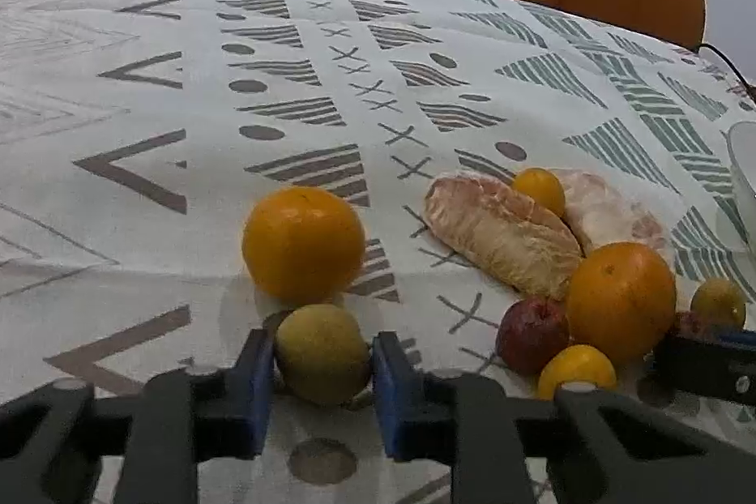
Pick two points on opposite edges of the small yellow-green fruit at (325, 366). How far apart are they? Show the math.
Physical size: about 2.7 cm
Opposite edges: (310, 304), (336, 406)
Apparent size = sqrt((336 - 310)^2 + (406 - 304)^2) = 105 px
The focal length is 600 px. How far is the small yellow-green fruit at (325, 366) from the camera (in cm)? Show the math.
Distance from the camera = focal length * physical size / apparent size = 600 * 2.7 / 105 = 15.4 cm
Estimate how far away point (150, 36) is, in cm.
31.7
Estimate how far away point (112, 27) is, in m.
0.32
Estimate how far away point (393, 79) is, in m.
0.32
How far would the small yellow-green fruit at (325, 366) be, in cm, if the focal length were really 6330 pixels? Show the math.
Distance from the camera = focal length * physical size / apparent size = 6330 * 2.7 / 105 = 162.8 cm
